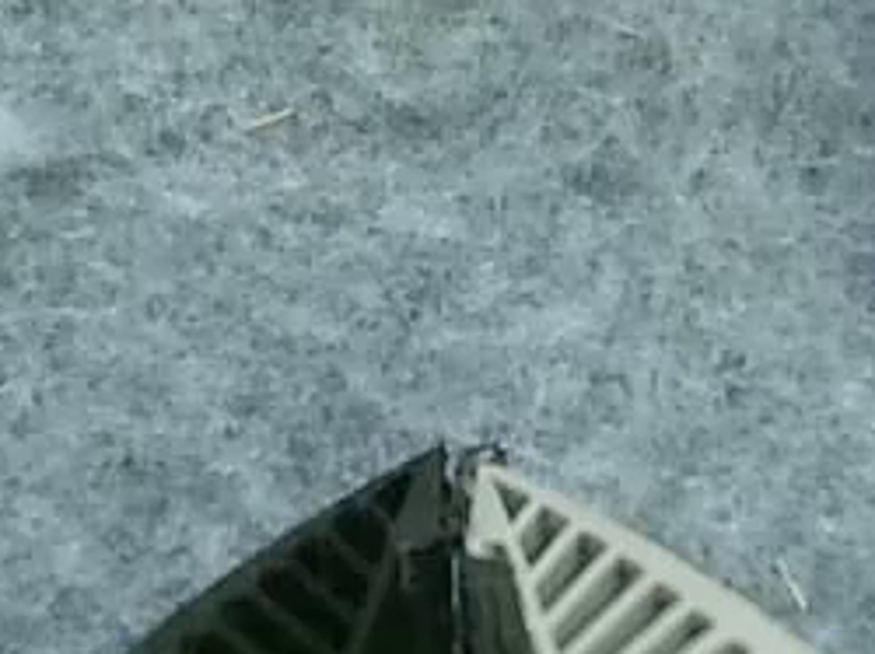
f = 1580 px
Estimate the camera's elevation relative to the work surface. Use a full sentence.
The camera is 0.133 metres above the work surface.

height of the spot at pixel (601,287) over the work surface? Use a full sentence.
The spot at pixel (601,287) is 0.000 metres above the work surface.

